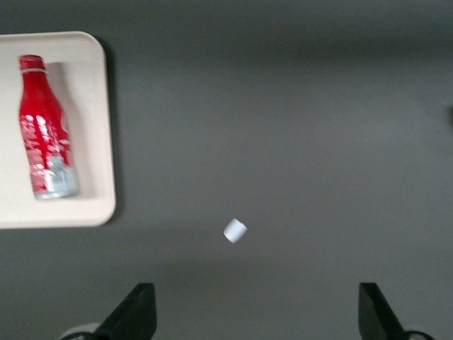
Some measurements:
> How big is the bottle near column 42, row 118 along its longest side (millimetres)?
188 mm or so.
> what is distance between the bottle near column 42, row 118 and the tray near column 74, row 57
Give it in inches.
Around 3.9 in, point to point.
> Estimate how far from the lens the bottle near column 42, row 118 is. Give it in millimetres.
Roughly 446 mm from the viewpoint.
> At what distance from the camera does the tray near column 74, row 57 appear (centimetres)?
The camera is 47.9 cm from the tray near column 74, row 57.
